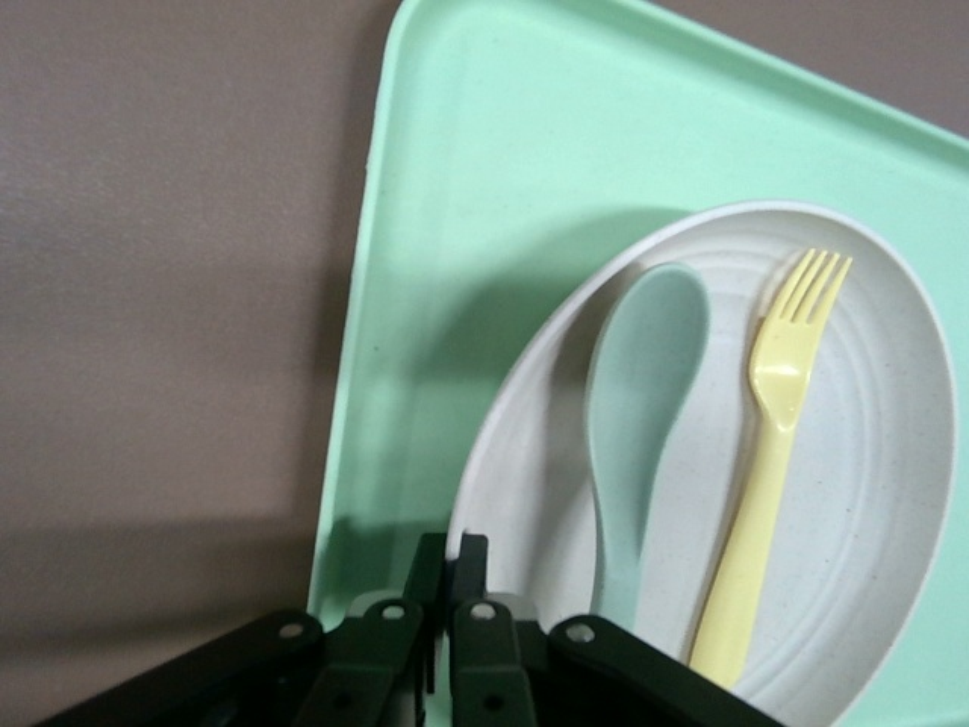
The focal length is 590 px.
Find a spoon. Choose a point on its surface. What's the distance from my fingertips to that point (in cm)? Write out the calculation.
Where the fingertips would meet: at (452, 591), depth ≈ 16.4 cm
Spoon: at (651, 344), depth ≈ 15.7 cm
Forward = object depth - fingertip depth = 15.7 - 16.4 = -0.7 cm
Right of the fingertips ≈ 5.4 cm
Down from the fingertips ≈ -6.9 cm
Straight-line distance = √(forward² + right² + down²) = √((-0.7)² + 5.4² + (-6.9)²) = 8.8 cm
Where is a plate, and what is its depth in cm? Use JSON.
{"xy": [869, 477], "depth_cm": 21.4}
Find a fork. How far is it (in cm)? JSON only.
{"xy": [785, 347], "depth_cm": 19.0}
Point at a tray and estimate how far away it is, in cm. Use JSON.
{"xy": [550, 129], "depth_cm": 16.7}
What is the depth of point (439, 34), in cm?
15.0
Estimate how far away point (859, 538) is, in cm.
21.6
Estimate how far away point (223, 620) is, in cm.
15.5
